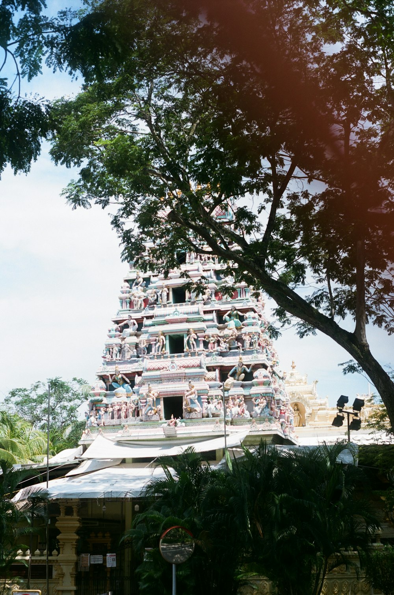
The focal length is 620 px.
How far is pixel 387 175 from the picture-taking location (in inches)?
392

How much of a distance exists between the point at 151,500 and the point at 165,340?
33.3 feet

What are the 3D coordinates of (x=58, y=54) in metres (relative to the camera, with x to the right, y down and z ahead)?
(-1.46, -2.55, 6.49)

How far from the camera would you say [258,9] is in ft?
29.7

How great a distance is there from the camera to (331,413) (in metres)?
36.0

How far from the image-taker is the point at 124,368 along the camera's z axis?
22281mm

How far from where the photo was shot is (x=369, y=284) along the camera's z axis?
11.8 metres

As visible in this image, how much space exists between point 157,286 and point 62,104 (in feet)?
38.1

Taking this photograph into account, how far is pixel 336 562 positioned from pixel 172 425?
917cm

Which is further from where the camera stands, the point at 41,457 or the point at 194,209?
the point at 41,457

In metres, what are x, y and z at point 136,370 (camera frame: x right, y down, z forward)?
(-2.16, 2.60, 22.05)

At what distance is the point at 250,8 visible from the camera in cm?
891

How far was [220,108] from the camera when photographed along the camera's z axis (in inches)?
414

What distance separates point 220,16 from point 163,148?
136 inches

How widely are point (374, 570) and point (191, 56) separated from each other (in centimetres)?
961

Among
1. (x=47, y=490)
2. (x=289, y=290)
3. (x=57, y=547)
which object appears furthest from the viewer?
(x=57, y=547)

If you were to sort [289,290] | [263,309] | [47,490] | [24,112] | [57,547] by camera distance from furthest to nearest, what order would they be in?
[263,309], [57,547], [47,490], [289,290], [24,112]

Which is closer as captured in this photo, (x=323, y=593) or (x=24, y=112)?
(x=24, y=112)

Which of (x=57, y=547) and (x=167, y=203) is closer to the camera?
(x=167, y=203)

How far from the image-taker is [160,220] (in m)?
13.3

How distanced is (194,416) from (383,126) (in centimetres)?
1235

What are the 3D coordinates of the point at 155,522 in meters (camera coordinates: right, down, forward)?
(-0.78, 4.23, 11.62)

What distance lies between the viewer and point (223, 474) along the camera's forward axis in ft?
38.8
